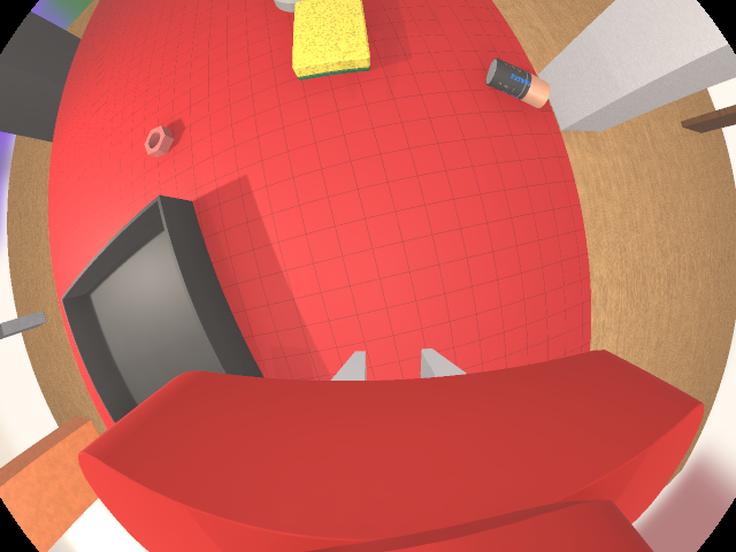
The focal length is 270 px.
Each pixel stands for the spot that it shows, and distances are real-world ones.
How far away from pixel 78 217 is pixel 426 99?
1.729 feet

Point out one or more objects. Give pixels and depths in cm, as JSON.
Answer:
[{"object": "sponge", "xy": [329, 38], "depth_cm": 18.4}, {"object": "bin", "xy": [152, 311], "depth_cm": 24.7}, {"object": "nut", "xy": [163, 143], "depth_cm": 21.2}, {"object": "battery", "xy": [518, 83], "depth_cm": 18.1}]

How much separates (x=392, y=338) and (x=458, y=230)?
116 millimetres

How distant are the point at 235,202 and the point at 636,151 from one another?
1.856 metres

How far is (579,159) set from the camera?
868 mm

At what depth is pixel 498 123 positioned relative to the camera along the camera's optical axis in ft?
0.703

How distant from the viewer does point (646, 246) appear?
897 mm

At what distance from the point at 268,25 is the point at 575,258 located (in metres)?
0.443

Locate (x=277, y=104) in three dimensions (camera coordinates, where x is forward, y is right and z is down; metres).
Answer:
(0.218, -0.090, -0.172)

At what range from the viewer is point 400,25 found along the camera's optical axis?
0.661 ft

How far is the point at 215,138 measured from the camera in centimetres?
22.4

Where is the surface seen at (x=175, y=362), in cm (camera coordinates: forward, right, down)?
(25.4, -23.4, 10.6)

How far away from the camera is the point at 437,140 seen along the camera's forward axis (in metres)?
0.220

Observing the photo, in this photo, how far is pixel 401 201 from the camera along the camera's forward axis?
22.8cm

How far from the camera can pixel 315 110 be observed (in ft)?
0.718
